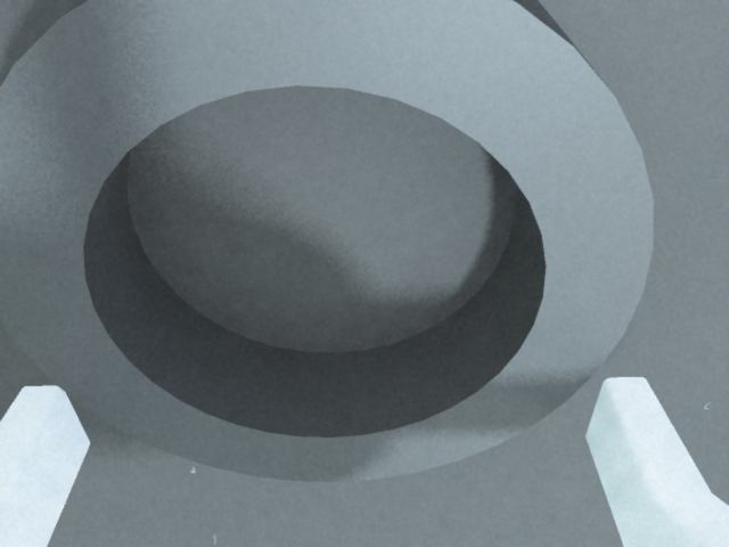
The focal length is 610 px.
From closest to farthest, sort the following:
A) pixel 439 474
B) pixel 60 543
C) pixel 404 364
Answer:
pixel 404 364 → pixel 439 474 → pixel 60 543

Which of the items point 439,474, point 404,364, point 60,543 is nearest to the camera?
point 404,364

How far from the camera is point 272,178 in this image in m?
0.116

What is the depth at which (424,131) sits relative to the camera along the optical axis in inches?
4.33

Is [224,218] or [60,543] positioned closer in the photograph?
[224,218]

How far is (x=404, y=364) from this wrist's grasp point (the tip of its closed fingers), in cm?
2.3

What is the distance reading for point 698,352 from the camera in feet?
0.485

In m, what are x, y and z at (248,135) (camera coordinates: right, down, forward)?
(-0.021, -0.025, 0.110)

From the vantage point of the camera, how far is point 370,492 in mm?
186

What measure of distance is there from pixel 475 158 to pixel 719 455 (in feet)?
0.410

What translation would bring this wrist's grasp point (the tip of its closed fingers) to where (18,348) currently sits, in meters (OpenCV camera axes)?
(-0.075, -0.011, 0.021)

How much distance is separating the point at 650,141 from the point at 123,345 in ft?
0.338

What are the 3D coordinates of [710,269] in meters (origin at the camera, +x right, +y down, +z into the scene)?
(0.074, -0.001, 0.131)

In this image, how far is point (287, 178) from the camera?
0.116 metres

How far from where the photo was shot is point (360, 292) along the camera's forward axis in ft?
0.441

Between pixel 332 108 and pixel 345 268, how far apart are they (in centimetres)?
3.6

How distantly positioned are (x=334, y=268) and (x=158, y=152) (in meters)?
0.042

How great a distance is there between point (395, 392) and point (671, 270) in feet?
0.212

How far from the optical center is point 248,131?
0.360 feet

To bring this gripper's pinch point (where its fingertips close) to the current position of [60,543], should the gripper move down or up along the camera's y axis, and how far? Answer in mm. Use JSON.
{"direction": "down", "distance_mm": 61}

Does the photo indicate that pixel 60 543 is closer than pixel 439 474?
No

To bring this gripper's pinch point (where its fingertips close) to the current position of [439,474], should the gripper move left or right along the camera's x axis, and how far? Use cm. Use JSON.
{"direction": "right", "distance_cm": 2.8}

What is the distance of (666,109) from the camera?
0.354ft

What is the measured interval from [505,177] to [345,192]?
0.030m

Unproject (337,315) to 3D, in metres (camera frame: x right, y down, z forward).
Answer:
(-0.006, 0.009, 0.139)

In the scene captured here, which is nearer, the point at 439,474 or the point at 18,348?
the point at 18,348

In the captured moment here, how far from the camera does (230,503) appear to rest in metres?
0.189
